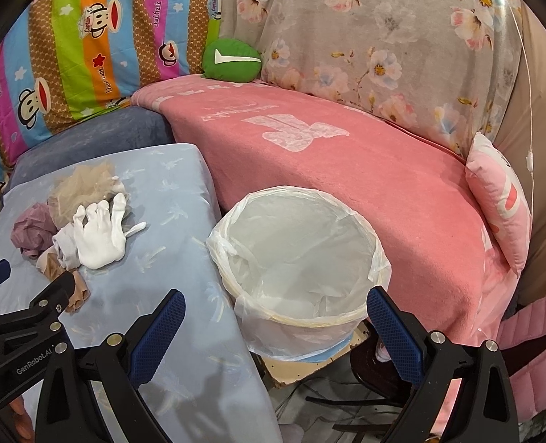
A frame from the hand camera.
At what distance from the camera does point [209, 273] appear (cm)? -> Roughly 26.4 cm from the viewpoint.
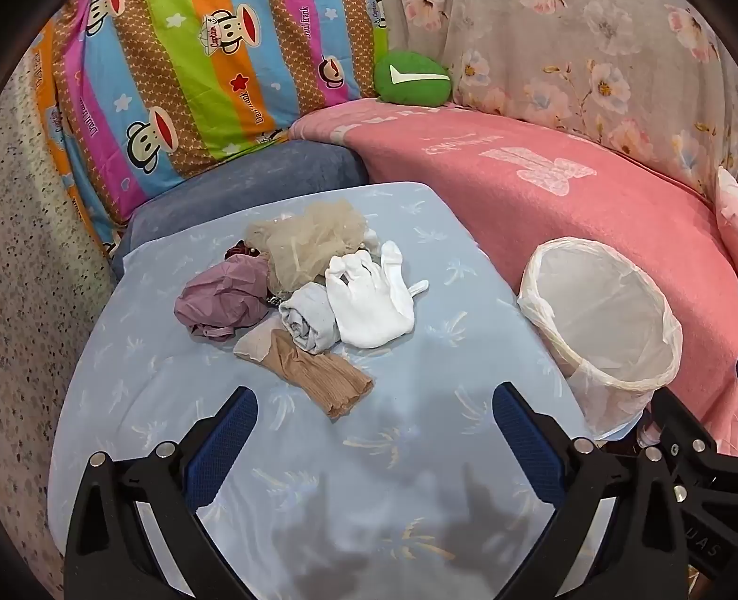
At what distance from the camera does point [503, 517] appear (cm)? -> Roughly 15.0 cm from the viewpoint.
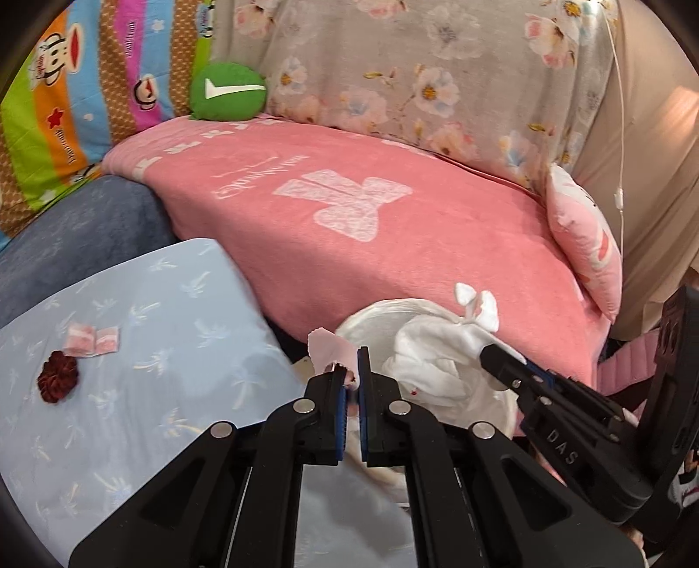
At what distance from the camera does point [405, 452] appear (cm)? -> Roughly 6.8 cm from the viewpoint.
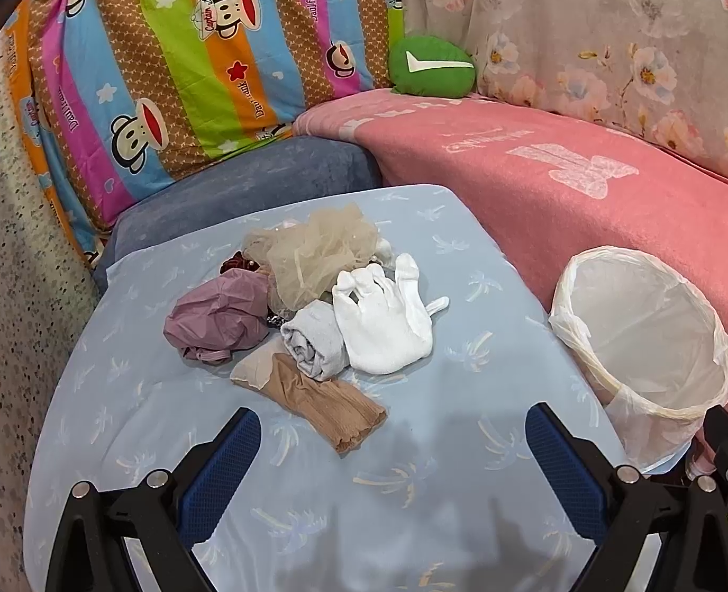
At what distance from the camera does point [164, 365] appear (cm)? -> Roughly 31.4 cm from the viewpoint.
